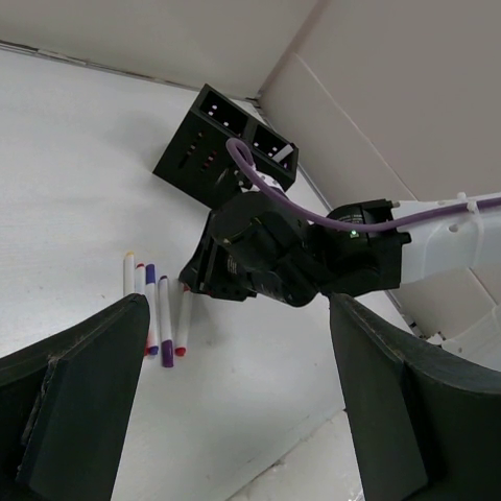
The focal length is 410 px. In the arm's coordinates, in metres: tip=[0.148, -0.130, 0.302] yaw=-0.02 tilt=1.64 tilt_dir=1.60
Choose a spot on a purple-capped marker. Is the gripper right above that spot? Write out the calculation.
Purple-capped marker: pixel (151, 270)
Going straight down, the gripper lands at: (47, 488)
Error right in the picture ≈ 0.043 m
Error up in the picture ≈ 0.254 m
Picture right, in the arm's axes = (cos(yaw), sin(yaw)) = (cos(-0.02), sin(-0.02)) = (1.000, -0.020)
Picture up, in the arm's axes = (-sin(yaw), cos(yaw)) = (0.020, 1.000)
Move = error right × picture right + error up × picture up = 0.043 × (1.000, -0.020) + 0.254 × (0.020, 1.000) = (0.048, 0.253) m
New position = tip + move = (0.148, -0.130) + (0.048, 0.253) = (0.196, 0.123) m
Distance to move = √(0.048² + 0.253²) = 0.258 m
Lined up (within 0.02 m)? 0.258 ≥ 0.02, so no
